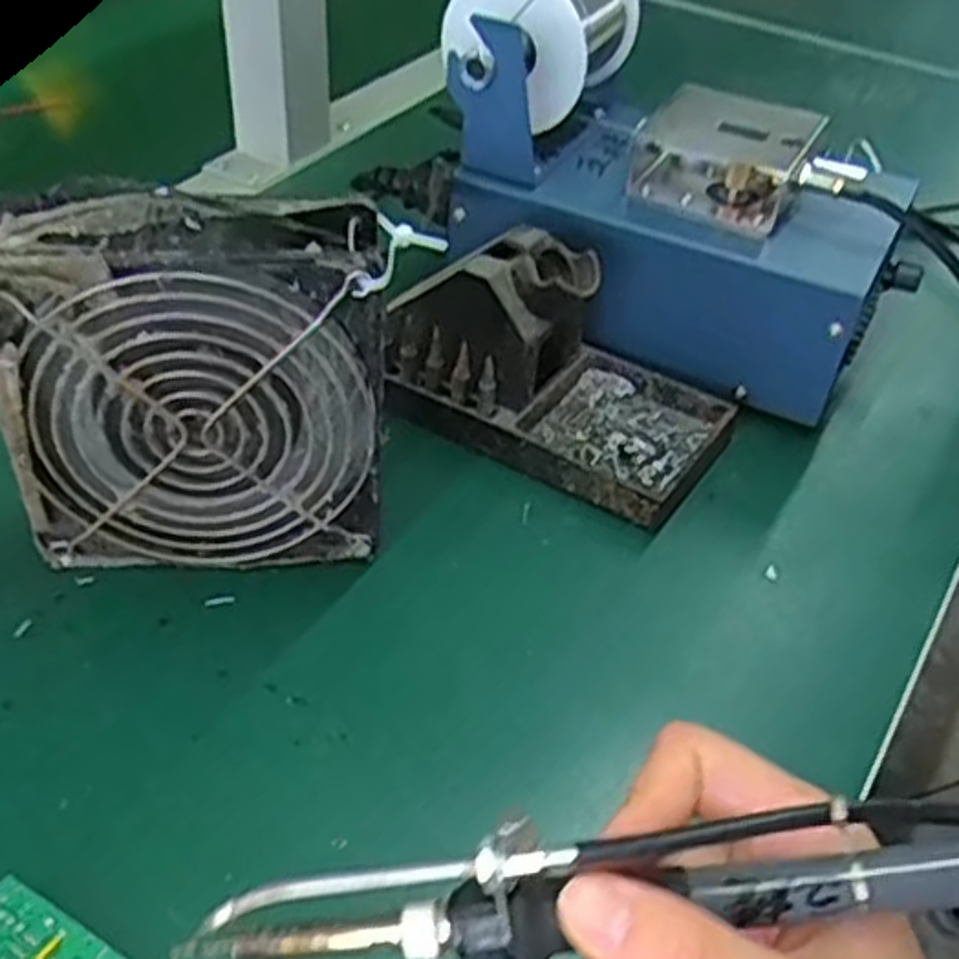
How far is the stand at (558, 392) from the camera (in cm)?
42.6
